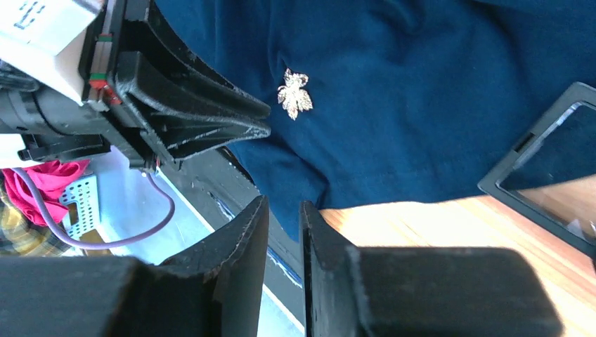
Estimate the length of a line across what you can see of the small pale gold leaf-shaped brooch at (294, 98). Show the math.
Real span: about 3.9 cm
Edge pixels: (290, 70), (297, 115)
Apparent span = sqrt((297 - 290)^2 + (115 - 70)^2) = 46 px
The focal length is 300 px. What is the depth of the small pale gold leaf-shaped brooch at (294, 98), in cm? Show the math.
Depth = focal length * real span / apparent span = 300 * 3.9 / 46 = 25.4 cm
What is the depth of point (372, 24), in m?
0.194
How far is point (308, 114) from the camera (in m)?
0.258
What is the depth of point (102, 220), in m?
0.782
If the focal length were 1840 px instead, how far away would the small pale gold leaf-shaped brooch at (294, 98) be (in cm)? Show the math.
Depth = focal length * real span / apparent span = 1840 * 3.9 / 46 = 156.0 cm
